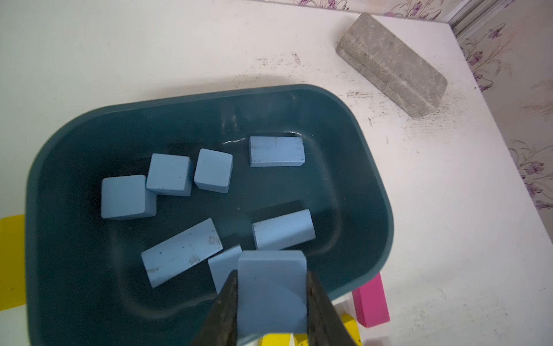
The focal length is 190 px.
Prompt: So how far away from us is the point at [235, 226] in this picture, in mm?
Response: 197

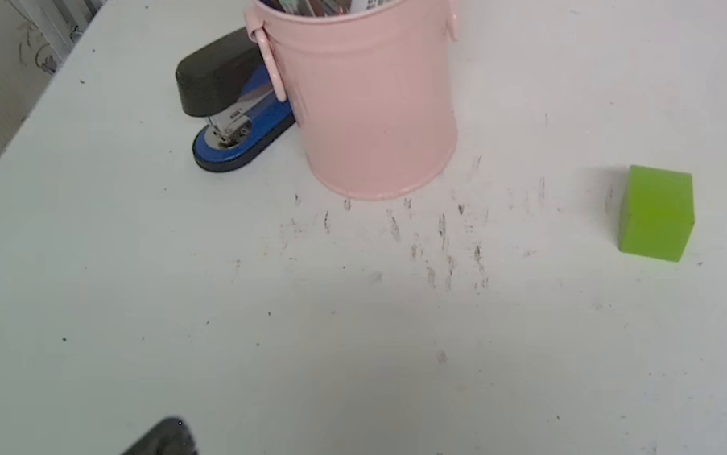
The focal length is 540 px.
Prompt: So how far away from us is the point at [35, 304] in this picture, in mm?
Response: 314

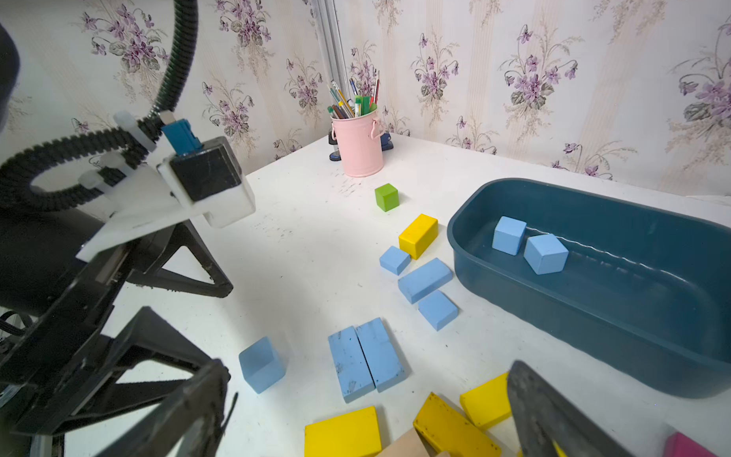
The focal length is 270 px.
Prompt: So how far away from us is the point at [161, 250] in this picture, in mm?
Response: 177

